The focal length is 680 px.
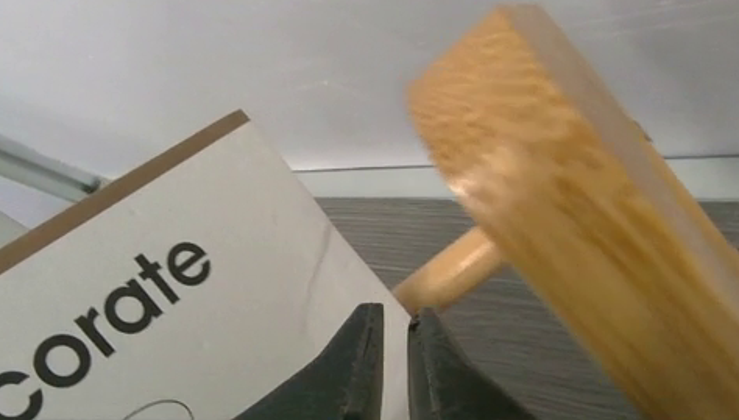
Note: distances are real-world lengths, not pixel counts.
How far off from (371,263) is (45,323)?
27.8 cm

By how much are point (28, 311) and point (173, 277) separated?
29mm

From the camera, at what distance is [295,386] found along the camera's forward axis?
0.316ft

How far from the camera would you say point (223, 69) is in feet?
1.171

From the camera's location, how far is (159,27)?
1.083 ft

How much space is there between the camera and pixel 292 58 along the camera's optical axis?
323 millimetres

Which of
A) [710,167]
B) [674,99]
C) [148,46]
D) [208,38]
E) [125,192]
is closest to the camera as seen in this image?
[125,192]

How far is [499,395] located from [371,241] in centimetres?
31.6

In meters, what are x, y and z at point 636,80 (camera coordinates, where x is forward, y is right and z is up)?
(0.256, 0.103, 0.050)

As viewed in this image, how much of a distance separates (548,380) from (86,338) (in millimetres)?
221

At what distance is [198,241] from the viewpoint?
0.155m

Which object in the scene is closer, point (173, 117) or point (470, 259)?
point (470, 259)

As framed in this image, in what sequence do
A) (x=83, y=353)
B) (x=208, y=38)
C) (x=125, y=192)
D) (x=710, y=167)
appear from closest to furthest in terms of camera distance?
(x=83, y=353) < (x=125, y=192) < (x=710, y=167) < (x=208, y=38)

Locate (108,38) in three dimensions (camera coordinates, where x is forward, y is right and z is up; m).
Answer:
(0.358, -0.134, 0.088)

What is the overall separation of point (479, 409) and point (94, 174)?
66.3cm

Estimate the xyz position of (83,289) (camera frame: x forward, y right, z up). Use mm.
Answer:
(136, -56, -16)

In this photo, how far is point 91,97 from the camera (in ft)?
1.499

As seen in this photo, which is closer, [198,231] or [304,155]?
[198,231]

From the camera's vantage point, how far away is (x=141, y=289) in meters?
0.142

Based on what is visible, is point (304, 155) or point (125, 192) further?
point (304, 155)

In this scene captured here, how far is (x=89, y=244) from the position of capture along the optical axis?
0.462ft

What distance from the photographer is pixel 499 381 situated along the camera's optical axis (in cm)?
31.4
